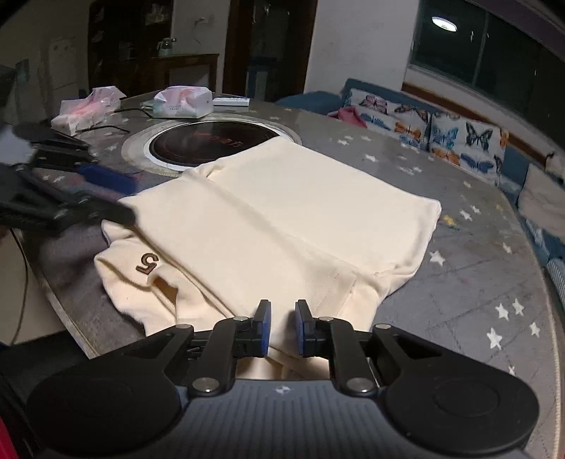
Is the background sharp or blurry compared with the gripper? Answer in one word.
Blurry

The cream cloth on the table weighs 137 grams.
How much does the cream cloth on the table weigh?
The cream cloth weighs 137 grams.

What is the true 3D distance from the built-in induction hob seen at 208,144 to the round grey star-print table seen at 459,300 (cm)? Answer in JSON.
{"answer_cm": 41.8}

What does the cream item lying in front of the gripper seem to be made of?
Soft woven fabric

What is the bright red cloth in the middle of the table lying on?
The cloth in the middle is cream rather than bright red, and it lies on a grey tabletop with a star pattern.

